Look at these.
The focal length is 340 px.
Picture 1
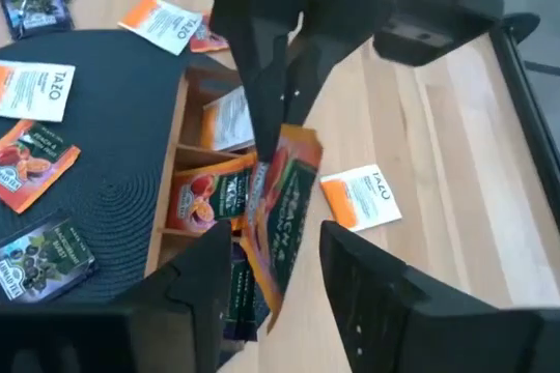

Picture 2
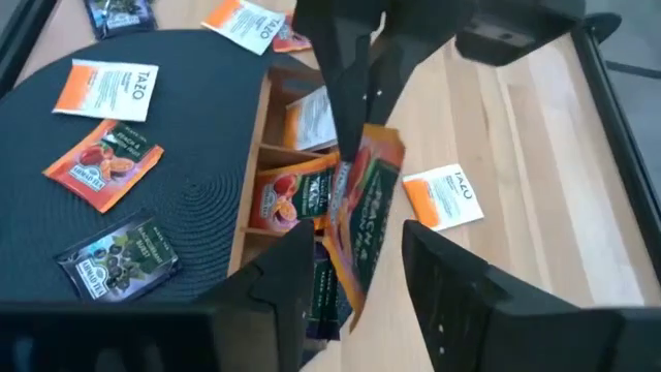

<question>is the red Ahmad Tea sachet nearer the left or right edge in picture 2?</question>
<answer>Left.</answer>
